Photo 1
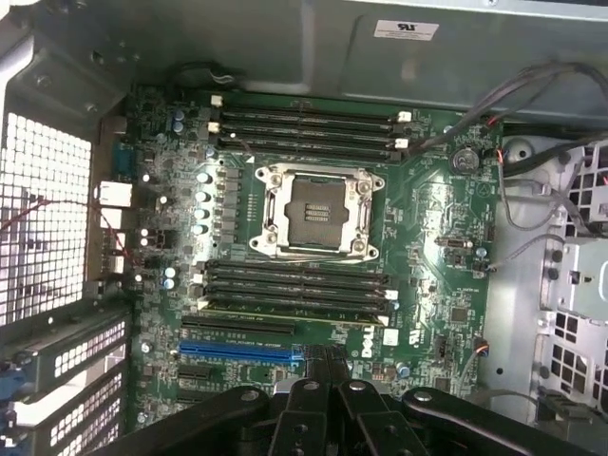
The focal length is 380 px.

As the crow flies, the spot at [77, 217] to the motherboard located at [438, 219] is 0.27 metres.
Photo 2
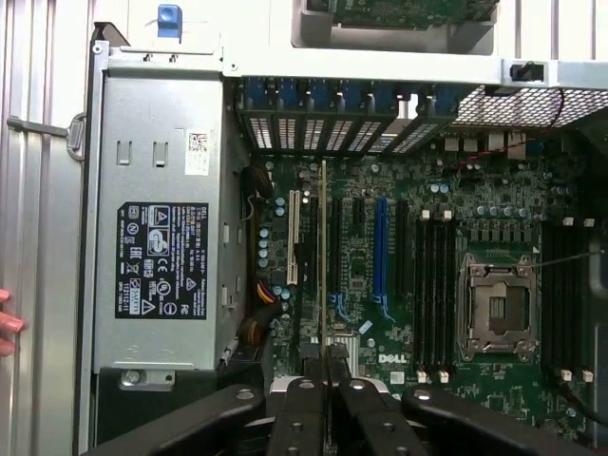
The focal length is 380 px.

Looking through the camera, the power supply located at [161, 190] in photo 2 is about 0.21 metres away.
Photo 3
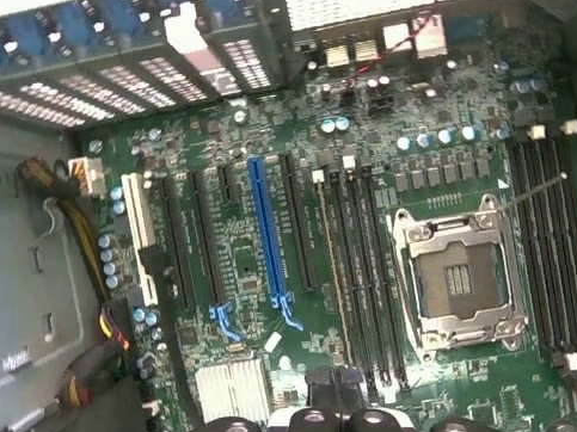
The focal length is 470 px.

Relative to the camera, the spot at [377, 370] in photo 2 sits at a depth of 0.35 metres.
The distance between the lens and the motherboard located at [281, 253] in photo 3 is 0.31 metres.
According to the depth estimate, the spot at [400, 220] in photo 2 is 0.35 metres from the camera.
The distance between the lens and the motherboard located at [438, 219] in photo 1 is 0.30 metres.
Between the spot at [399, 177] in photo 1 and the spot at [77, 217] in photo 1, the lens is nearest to the spot at [77, 217] in photo 1.
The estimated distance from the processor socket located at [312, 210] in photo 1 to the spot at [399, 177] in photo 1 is 0.07 metres.
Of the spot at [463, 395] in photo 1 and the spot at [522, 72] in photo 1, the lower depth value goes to the spot at [522, 72] in photo 1.
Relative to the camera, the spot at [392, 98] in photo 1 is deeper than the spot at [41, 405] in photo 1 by 0.09 metres.
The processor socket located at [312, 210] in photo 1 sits 0.30 metres from the camera.
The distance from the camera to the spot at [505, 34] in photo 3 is 0.29 metres.
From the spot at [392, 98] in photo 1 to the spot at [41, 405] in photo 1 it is 0.30 metres.
